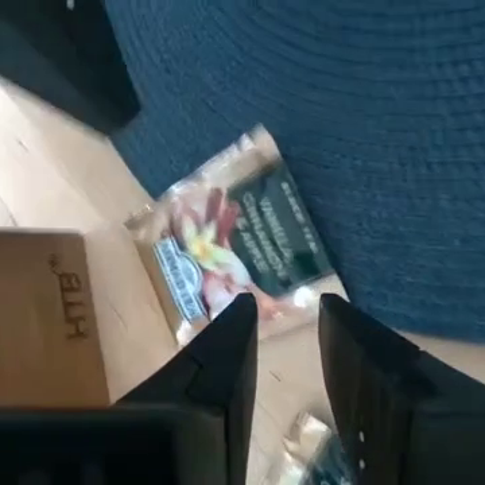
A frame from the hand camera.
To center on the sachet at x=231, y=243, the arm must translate left.
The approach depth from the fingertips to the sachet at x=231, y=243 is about 6 centimeters.
